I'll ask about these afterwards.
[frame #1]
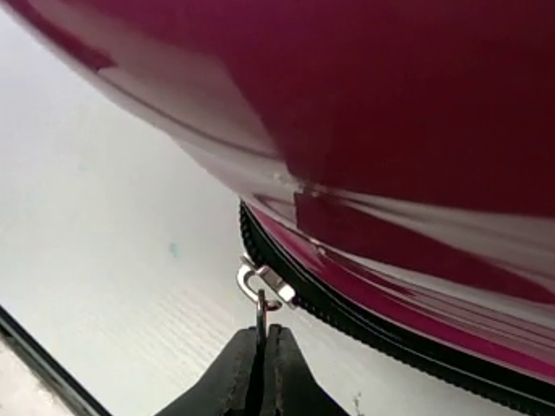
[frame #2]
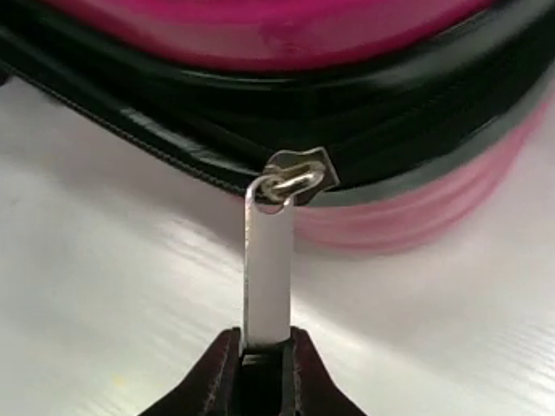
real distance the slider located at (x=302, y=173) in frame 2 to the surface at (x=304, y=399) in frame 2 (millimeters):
48
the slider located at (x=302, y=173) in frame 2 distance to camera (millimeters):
128
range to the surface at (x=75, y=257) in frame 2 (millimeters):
280
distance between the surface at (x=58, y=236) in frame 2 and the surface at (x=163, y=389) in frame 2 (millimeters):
86
